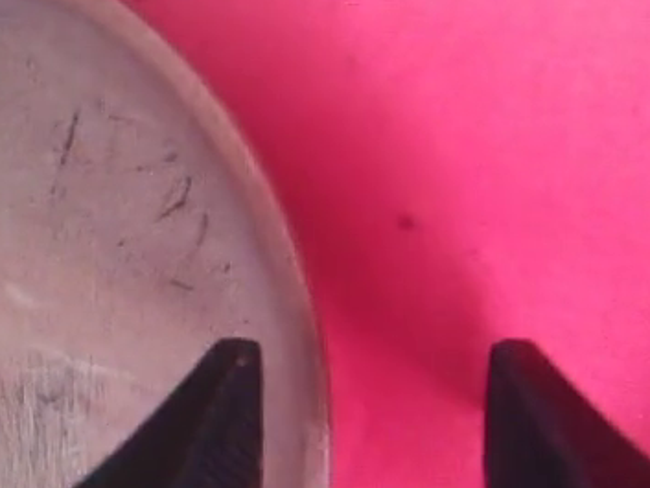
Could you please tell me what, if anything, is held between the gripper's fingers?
The gripper's fingers are open, and nothing appears to be gripped between them.
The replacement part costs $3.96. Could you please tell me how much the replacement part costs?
The replacement part costs $3.96.
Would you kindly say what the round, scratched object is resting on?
A bright pink surface
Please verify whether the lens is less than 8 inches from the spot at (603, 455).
Yep
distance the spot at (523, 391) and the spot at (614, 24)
2.0 inches
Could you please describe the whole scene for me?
A round, brownish-grey object with a raised rim and dark scratches fills the left side of the view. The rest is a bright pink surface with a small dark spot and a soft shadow. Two dark gripper fingers reach in from the bottom edge.
